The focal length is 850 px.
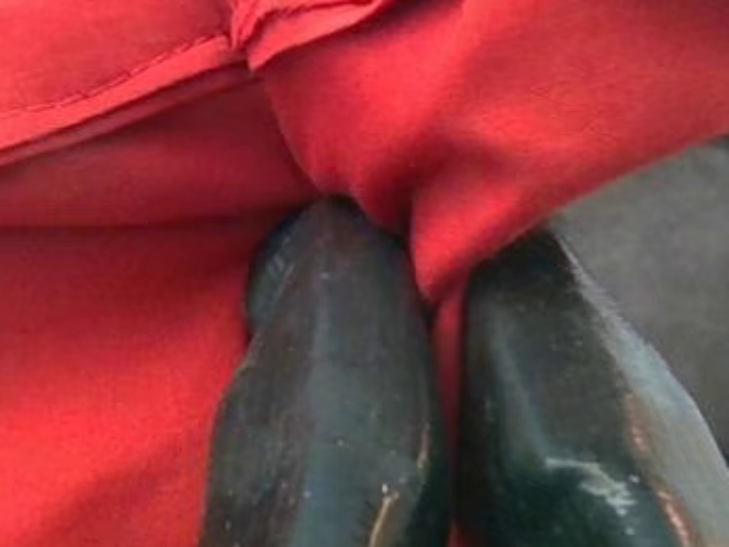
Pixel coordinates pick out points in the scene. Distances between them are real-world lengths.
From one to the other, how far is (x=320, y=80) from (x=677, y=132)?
0.094ft

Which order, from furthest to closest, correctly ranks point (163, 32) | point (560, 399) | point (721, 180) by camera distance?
point (721, 180) → point (163, 32) → point (560, 399)

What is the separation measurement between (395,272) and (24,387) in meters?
0.05

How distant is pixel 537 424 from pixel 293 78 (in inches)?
1.43

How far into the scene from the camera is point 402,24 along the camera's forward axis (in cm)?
6.6

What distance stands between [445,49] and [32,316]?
5.8 centimetres

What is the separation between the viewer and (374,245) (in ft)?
0.23

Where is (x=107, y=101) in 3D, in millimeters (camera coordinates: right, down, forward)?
(-26, -17, 81)

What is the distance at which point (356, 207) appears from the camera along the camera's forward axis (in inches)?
2.99

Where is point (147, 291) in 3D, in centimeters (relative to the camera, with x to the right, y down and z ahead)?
(-2.5, 0.2, 9.4)

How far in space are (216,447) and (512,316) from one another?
0.02 metres

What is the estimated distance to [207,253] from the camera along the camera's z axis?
0.09 meters

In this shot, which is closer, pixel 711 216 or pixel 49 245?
pixel 49 245

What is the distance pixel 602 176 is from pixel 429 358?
0.02 meters

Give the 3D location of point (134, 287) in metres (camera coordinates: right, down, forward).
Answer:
(-0.026, 0.001, 0.093)

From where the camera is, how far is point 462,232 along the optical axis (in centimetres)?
6.6

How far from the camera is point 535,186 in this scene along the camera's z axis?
63mm

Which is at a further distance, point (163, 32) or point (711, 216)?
point (711, 216)

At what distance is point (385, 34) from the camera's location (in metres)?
0.07

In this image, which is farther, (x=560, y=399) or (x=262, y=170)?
(x=262, y=170)

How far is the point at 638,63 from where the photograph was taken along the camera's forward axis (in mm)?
62

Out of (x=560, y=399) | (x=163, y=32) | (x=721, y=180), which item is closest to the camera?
(x=560, y=399)

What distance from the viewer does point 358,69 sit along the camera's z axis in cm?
6.8
